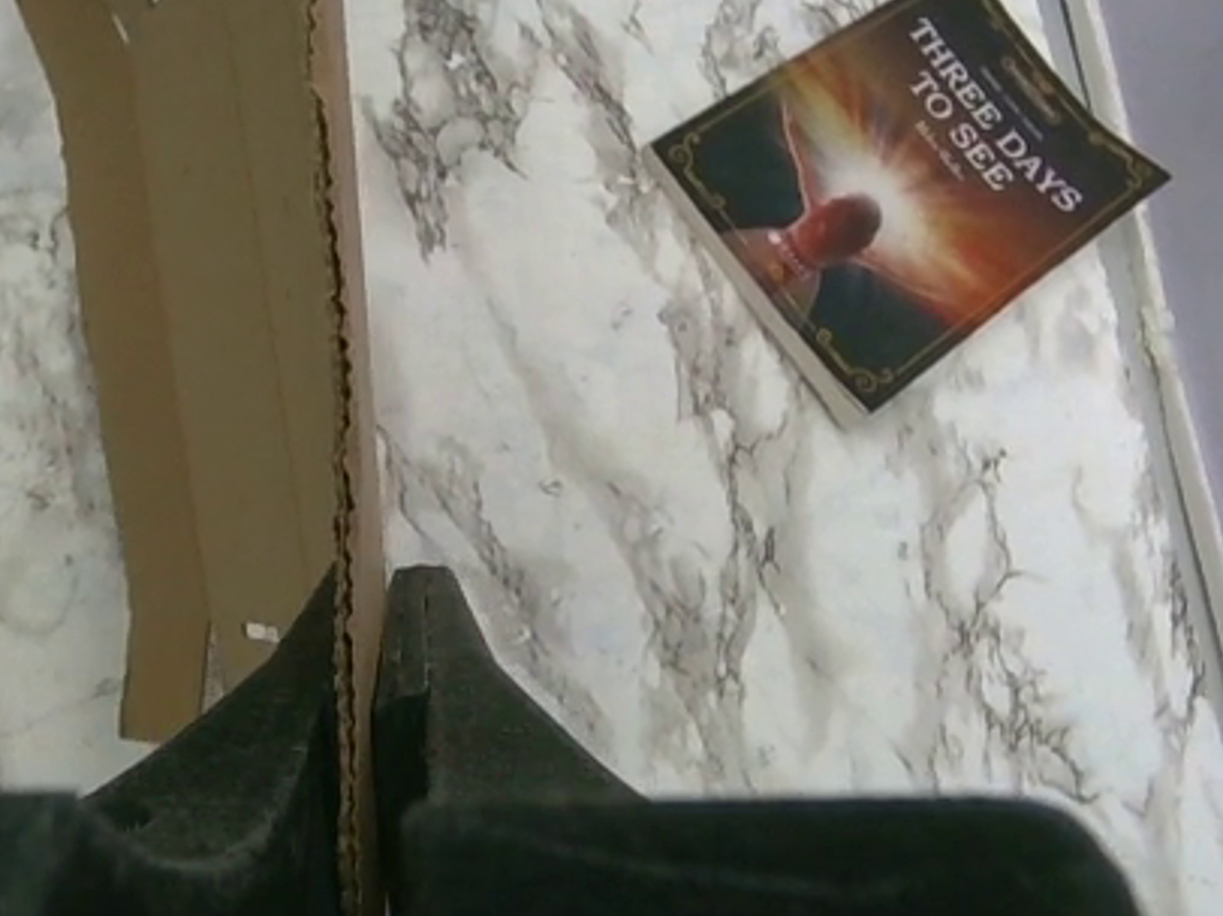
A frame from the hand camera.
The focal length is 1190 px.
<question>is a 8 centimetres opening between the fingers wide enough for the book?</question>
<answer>No.</answer>
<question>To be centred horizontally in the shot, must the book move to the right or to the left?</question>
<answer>left</answer>
